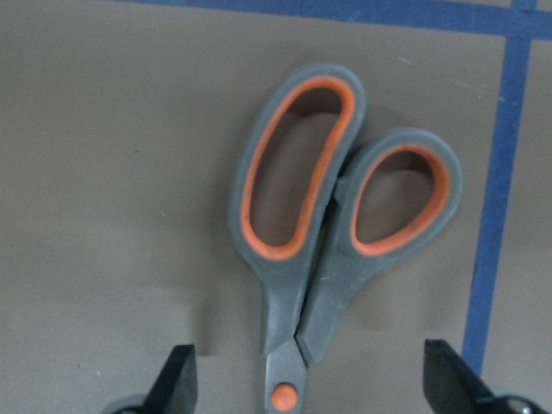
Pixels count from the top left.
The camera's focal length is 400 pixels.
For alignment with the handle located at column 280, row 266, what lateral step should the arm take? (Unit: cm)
1cm to the left

